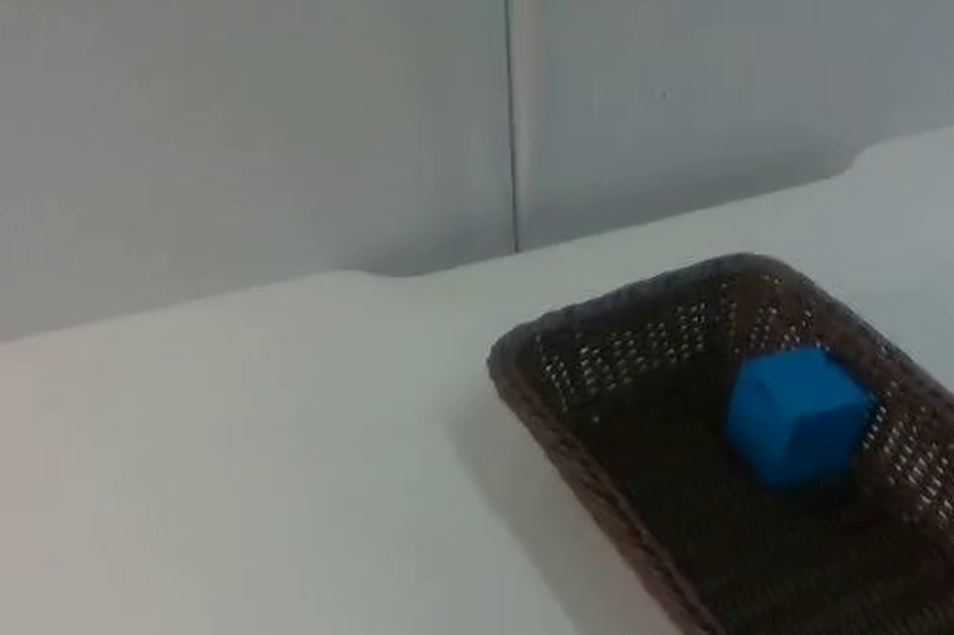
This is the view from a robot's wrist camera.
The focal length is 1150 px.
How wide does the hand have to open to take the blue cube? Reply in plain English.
To fit around the blue cube, the fingers should spread 8.1 cm.

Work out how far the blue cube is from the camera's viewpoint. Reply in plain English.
The blue cube sits 57.5 cm from the camera.

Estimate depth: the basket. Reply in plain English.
Measured from the camera, the basket is 54.1 cm away.

